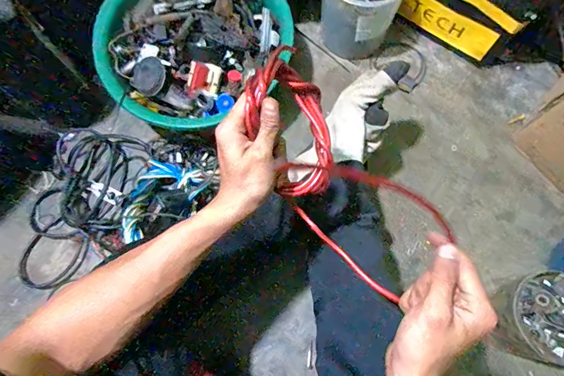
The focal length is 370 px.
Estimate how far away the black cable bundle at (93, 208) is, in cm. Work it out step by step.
Opposite edges: (110, 133), (52, 290)
Real span ~ 32.6 cm
Apparent span = sqrt((110 - 52)**2 + (290 - 133)**2) = 167 px
Depth = focal length * real span / apparent span = 370 * 32.6 / 167 = 72.2 cm
